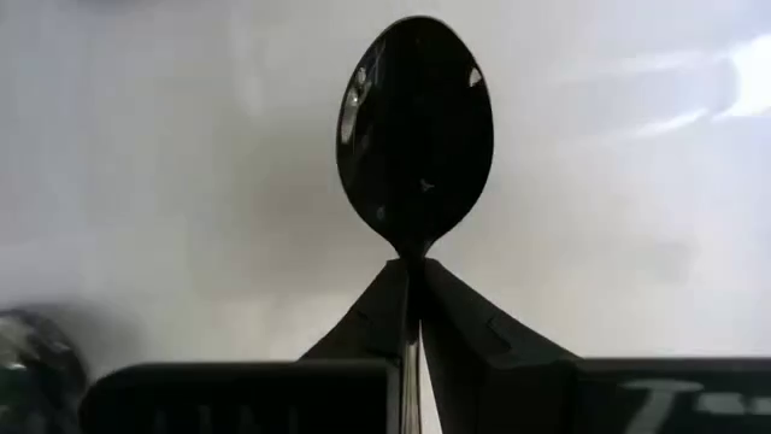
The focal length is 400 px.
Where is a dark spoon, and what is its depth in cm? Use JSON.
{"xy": [416, 113], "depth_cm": 9.4}
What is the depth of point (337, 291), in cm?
13.7
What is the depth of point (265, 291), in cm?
13.4
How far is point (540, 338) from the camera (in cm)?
6.7
